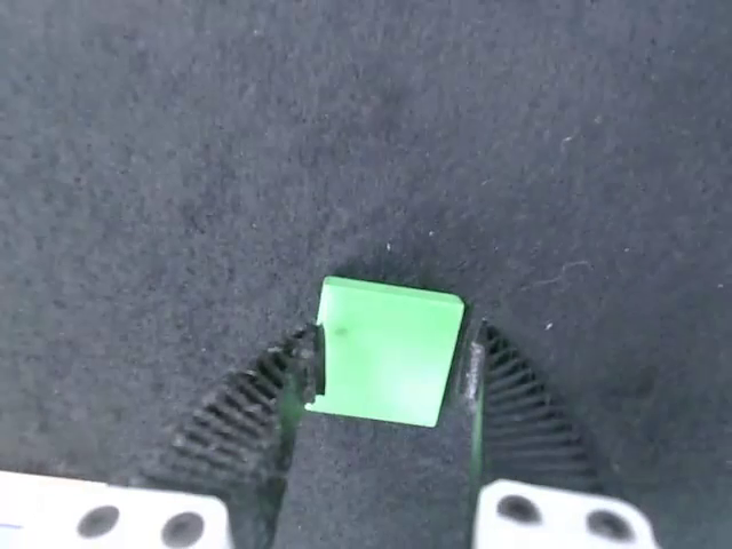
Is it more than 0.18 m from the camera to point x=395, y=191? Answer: no
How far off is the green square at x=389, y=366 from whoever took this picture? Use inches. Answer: 5.4
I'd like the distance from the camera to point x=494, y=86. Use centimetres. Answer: 12.4
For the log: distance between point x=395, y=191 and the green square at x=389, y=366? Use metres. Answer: 0.046
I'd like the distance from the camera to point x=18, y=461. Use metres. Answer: 0.154
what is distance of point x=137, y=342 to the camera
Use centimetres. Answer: 14.3
